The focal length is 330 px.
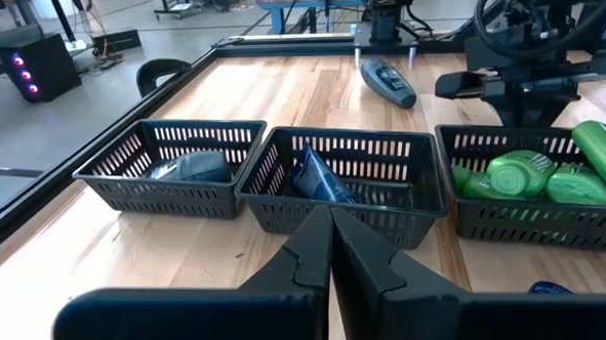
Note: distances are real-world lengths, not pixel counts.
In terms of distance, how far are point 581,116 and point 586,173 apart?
243 mm

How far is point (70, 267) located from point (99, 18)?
6318mm

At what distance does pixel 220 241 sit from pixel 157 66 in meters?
0.457

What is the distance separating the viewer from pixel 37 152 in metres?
2.453

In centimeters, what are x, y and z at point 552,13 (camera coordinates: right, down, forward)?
(23.1, -14.5, 30.6)

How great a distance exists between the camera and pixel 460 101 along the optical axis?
1.600 ft

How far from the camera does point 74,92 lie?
11.269 feet

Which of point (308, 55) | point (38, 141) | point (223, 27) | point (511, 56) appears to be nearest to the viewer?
point (511, 56)

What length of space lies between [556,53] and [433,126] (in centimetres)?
15.3

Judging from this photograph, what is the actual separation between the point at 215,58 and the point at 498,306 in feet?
2.620

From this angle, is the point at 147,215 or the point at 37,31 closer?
the point at 147,215

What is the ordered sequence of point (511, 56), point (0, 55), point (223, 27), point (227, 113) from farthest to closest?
point (223, 27) > point (0, 55) > point (227, 113) > point (511, 56)

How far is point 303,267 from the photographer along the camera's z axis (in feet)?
0.218

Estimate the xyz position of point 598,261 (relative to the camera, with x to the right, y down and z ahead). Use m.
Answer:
(0.222, 0.069, 0.248)

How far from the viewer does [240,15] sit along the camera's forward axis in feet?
18.400

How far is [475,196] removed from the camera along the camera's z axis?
0.295 metres

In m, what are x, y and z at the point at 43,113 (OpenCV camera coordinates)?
(-2.428, -0.533, 3.056)

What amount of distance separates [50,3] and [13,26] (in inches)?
32.86

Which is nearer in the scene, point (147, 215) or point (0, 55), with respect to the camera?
point (147, 215)

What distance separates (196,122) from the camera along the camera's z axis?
369 mm

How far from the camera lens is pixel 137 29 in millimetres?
5343

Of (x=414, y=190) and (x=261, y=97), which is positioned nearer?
(x=414, y=190)

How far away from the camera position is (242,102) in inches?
21.37
